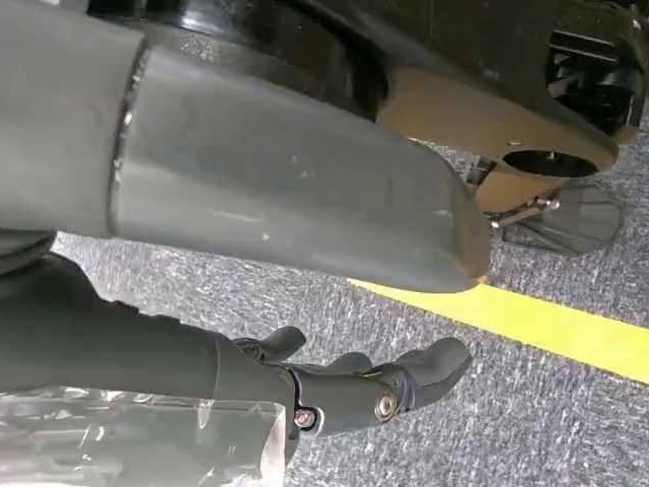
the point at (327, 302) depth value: 0.815 m
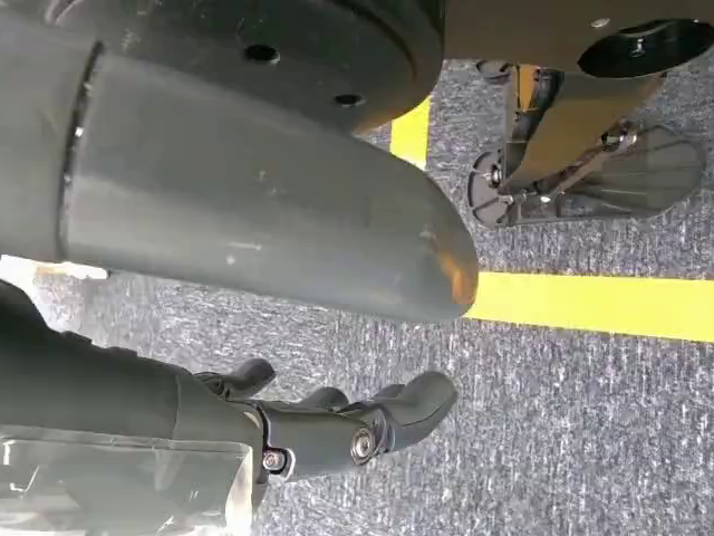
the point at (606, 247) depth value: 0.589 m
